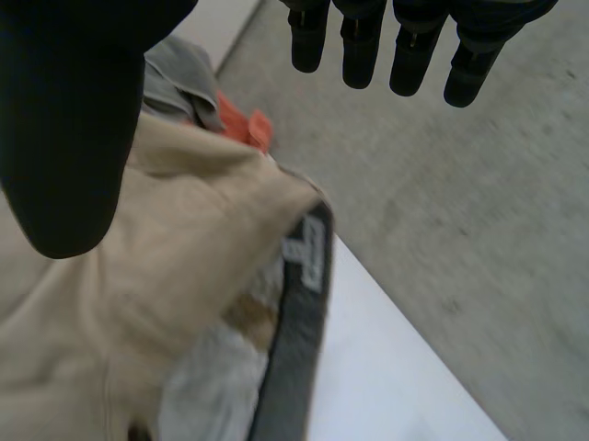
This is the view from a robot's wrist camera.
<question>Between the spot at (x=557, y=138) and the spot at (x=446, y=209), how far is it, in m? Round it.</question>
<answer>I'd say 0.18 m.</answer>
<question>Is the spot at (x=222, y=49) out past 0.51 m from the camera? Write 1 for yes and 0 for no.</question>
<answer>1</answer>
<question>How far into the scene is the spot at (x=452, y=121), counting from the camera, in m? Round it.</question>
<answer>I'd say 0.60 m.</answer>
<question>The spot at (x=329, y=156) nearer to the lens than the spot at (x=557, y=138)? Write 1 for yes and 0 for no.</question>
<answer>0</answer>
<question>depth of the spot at (x=502, y=261)
Answer in m. Round it.</question>
<answer>About 0.54 m.</answer>
<question>Any idea how far the spot at (x=329, y=156) is from the spot at (x=452, y=121), in m? Round it.</question>
<answer>My estimate is 0.24 m.</answer>
<question>Is the spot at (x=420, y=272) less than 0.96 m away from where the picture was taken? Write 1 for yes and 0 for no.</question>
<answer>1</answer>
<question>Measure how far the spot at (x=420, y=272) and the spot at (x=502, y=261) are from each other. Answer in m. Round it.</question>
<answer>~0.13 m</answer>
